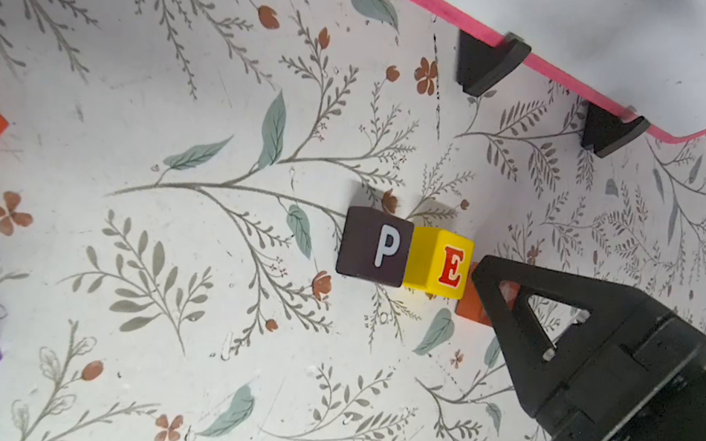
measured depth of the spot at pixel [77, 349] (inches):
6.1
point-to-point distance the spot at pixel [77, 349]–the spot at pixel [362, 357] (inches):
5.4
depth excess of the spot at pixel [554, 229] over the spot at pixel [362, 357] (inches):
4.4
